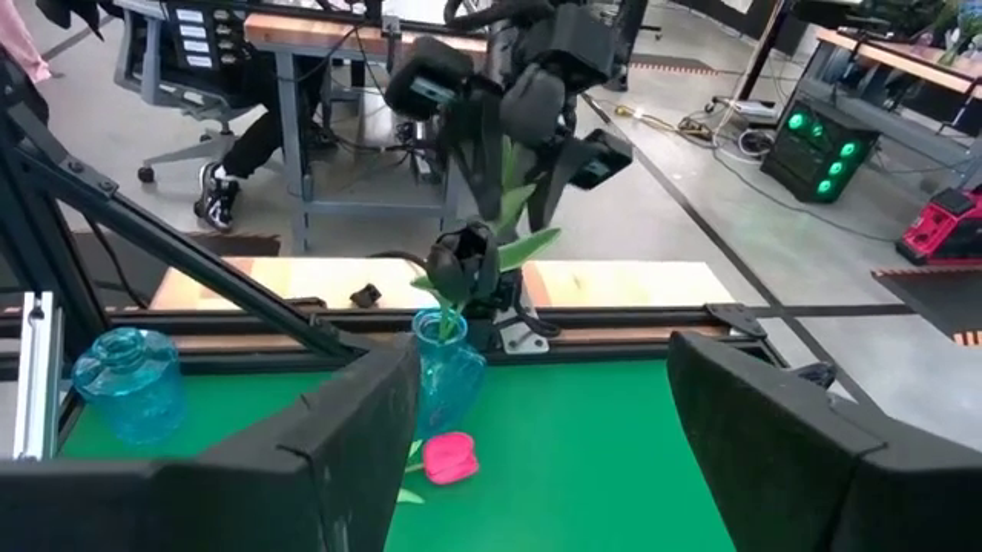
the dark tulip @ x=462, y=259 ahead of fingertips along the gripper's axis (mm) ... 304
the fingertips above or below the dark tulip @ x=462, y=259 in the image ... below
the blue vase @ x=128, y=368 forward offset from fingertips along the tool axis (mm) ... 239
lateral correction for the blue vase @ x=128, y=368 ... left
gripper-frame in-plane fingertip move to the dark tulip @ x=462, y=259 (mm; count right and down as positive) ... -33, 84
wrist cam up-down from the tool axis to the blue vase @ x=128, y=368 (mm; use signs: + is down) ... 152
